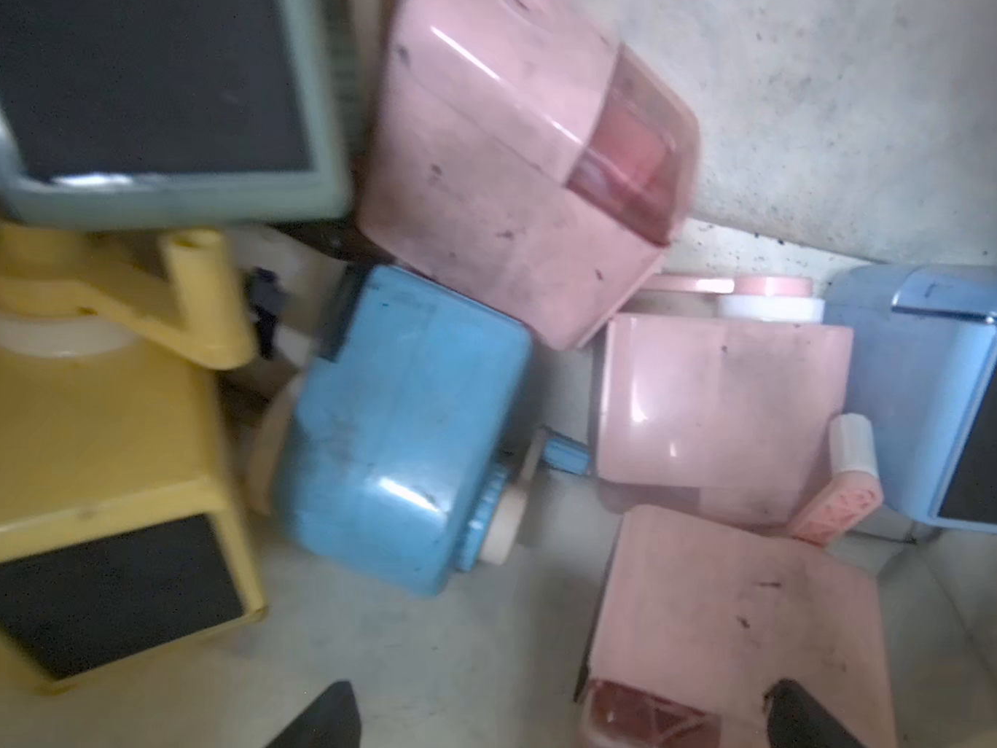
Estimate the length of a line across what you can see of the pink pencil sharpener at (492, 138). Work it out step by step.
True span ≈ 7.3 cm
Edge pixels: (384, 77), (669, 239)
Apparent span = √((669 − 384)² + (239 − 77)²) = 328 px
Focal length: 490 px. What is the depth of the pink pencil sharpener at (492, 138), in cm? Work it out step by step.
Distance = focal length × true span / apparent span = 490 × 7.3 / 328 = 10.9 cm
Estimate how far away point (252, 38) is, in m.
0.07
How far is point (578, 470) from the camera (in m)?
0.20
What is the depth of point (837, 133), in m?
0.14
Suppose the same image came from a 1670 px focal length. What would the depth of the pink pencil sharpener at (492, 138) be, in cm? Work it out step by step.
Distance = focal length × true span / apparent span = 1670 × 7.3 / 328 = 37.2 cm
